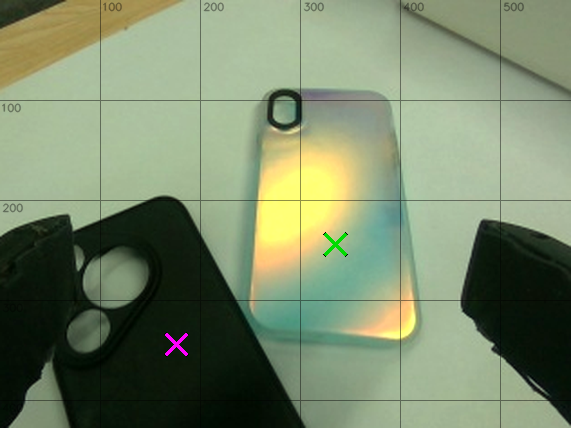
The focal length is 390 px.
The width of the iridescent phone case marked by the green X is seven centimetres.
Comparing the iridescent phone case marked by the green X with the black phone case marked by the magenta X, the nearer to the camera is the black phone case.
